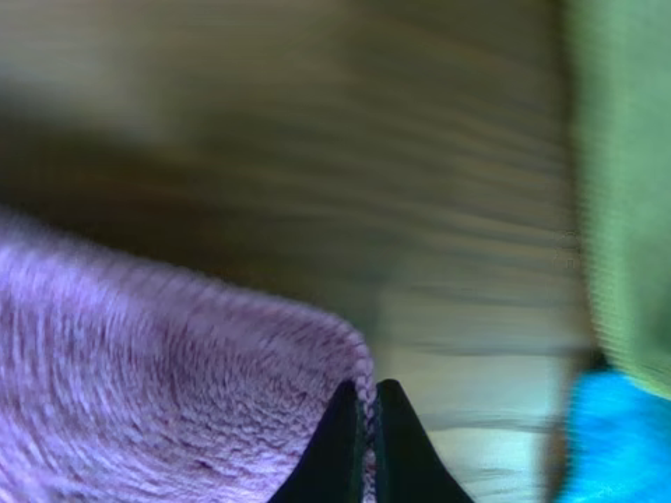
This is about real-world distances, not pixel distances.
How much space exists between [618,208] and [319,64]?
101 millimetres

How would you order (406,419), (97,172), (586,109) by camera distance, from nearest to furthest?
(406,419)
(97,172)
(586,109)

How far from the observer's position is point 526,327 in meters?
0.14

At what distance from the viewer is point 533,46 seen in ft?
0.39

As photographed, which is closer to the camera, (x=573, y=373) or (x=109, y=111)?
(x=109, y=111)

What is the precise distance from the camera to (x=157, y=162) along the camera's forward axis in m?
0.10

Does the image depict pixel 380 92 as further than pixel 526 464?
No

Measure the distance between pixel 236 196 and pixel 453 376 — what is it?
0.280ft

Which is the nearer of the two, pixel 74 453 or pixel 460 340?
pixel 74 453

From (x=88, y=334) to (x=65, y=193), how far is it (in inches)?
1.23

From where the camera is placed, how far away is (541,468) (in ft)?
0.54

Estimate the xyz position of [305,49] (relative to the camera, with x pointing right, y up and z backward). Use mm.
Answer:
(-6, 44, -100)

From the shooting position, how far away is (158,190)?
9.8cm

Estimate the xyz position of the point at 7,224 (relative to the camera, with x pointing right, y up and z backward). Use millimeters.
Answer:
(-64, 5, -92)

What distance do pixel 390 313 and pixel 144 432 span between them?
6.8cm

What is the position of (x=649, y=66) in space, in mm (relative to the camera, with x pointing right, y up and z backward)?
(88, 52, -121)

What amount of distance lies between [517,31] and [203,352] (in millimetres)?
114

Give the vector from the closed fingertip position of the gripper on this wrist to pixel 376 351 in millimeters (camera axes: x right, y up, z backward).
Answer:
(6, 7, -32)

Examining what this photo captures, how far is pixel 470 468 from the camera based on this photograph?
15.2 centimetres

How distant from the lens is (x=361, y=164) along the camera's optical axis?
111 millimetres

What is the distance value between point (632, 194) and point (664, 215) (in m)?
0.02

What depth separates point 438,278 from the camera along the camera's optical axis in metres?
0.13

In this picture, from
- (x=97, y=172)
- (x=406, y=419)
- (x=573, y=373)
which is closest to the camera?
(x=406, y=419)

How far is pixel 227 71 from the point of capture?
9.6 cm

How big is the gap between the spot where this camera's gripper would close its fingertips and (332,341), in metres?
0.03

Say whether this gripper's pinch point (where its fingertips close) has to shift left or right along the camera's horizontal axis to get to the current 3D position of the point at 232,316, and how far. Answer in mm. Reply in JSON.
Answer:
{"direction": "left", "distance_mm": 30}

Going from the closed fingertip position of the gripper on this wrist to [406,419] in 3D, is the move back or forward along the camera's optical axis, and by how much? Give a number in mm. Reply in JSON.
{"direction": "back", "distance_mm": 21}
